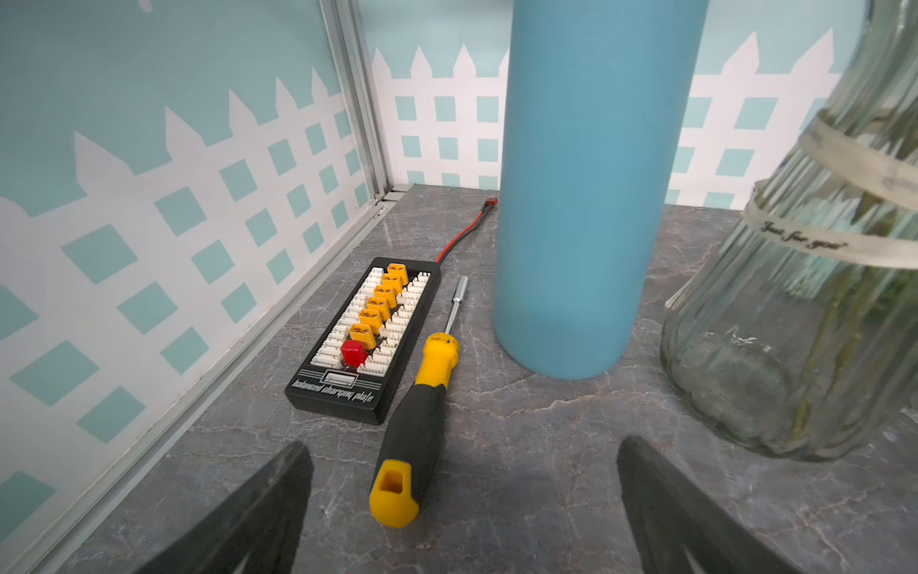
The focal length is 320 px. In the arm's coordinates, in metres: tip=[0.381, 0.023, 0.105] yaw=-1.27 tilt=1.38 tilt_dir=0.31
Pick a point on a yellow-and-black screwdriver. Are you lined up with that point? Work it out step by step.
Yellow-and-black screwdriver: pixel (412, 441)
Spot straight below the gripper: (477, 559)
Offset right in the picture ≈ -0.031 m
Offset up in the picture ≈ 0.040 m
Picture right, in the arm's axes = (cos(yaw), sin(yaw)) = (cos(-1.27), sin(-1.27)) = (0.296, -0.955)
Picture up, in the arm's axes = (-sin(yaw), cos(yaw)) = (0.955, 0.296)
Move = offset right * picture right + offset up * picture up = -0.031 * (0.296, -0.955) + 0.040 * (0.955, 0.296) = (0.029, 0.041) m
New position = tip + move = (0.381, 0.023) + (0.029, 0.041) = (0.410, 0.064) m
Length of the move = sqrt(0.029^2 + 0.041^2) = 0.050 m
Lined up (within 0.02 m)? 0.050 >= 0.02, so no
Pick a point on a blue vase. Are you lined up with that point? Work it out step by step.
Blue vase: pixel (600, 56)
Spot straight below the gripper: (477, 559)
Offset right in the picture ≈ 0.054 m
Offset up in the picture ≈ 0.090 m
Picture right, in the arm's axes = (cos(yaw), sin(yaw)) = (cos(-1.27), sin(-1.27)) = (0.296, -0.955)
Picture up, in the arm's axes = (-sin(yaw), cos(yaw)) = (0.955, 0.296)
Move = offset right * picture right + offset up * picture up = 0.054 * (0.296, -0.955) + 0.090 * (0.955, 0.296) = (0.102, -0.025) m
New position = tip + move = (0.381, 0.023) + (0.102, -0.025) = (0.483, -0.002) m
Length of the move = sqrt(0.102^2 + (-0.025)^2) = 0.105 m
Lined up (within 0.02 m)? 0.105 >= 0.02, so no
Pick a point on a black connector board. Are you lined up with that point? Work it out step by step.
Black connector board: pixel (352, 393)
Spot straight below the gripper: (477, 559)
Offset right in the picture ≈ -0.076 m
Offset up in the picture ≈ 0.075 m
Picture right, in the arm's axes = (cos(yaw), sin(yaw)) = (cos(-1.27), sin(-1.27)) = (0.296, -0.955)
Picture up, in the arm's axes = (-sin(yaw), cos(yaw)) = (0.955, 0.296)
Move = offset right * picture right + offset up * picture up = -0.076 * (0.296, -0.955) + 0.075 * (0.955, 0.296) = (0.049, 0.095) m
New position = tip + move = (0.381, 0.023) + (0.049, 0.095) = (0.430, 0.118) m
Length of the move = sqrt(0.049^2 + 0.095^2) = 0.107 m
Lined up (within 0.02 m)? 0.107 >= 0.02, so no
